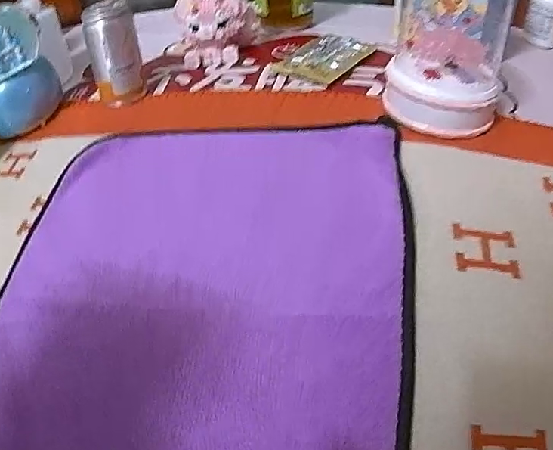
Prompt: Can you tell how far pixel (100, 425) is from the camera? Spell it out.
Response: Twenty-three centimetres.

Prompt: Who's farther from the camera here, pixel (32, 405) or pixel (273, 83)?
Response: Pixel (273, 83).

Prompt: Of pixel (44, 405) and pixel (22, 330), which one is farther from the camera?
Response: Pixel (22, 330).

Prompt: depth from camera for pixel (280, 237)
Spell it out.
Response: Thirty-one centimetres.

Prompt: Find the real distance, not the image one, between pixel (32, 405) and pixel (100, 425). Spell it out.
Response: Five centimetres.

